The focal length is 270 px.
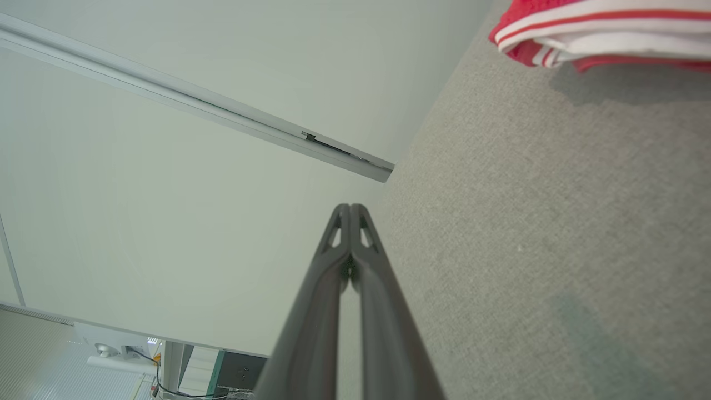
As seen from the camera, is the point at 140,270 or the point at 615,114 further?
the point at 140,270

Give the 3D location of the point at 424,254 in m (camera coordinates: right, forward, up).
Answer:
(0.067, 0.259, -0.055)

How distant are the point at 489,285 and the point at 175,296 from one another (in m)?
1.114

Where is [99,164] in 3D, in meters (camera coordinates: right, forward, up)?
(-0.646, 0.670, 0.082)

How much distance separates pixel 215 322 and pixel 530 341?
1.195 metres

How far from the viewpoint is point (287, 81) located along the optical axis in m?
0.612

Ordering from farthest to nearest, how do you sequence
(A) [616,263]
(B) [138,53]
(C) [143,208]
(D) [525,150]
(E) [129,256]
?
1. (E) [129,256]
2. (C) [143,208]
3. (B) [138,53]
4. (D) [525,150]
5. (A) [616,263]

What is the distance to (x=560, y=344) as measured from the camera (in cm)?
13.2

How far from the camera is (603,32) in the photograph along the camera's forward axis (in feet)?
0.356

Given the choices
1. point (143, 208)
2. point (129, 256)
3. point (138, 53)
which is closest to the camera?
point (138, 53)

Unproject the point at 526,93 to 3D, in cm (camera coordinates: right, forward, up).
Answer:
(13.2, 20.4, 7.9)

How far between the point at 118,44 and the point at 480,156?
0.727 metres

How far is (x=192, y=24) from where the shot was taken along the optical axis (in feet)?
1.757

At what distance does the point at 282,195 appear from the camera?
2.526 ft

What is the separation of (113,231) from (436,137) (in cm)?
95.3

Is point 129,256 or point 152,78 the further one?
point 129,256

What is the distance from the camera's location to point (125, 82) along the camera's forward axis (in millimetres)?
569

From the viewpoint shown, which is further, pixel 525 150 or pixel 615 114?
pixel 525 150

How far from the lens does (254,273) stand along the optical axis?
930 mm

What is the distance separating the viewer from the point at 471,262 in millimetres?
201

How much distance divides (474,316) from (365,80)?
21.87 inches

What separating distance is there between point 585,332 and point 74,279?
1322 mm

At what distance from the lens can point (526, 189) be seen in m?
0.177
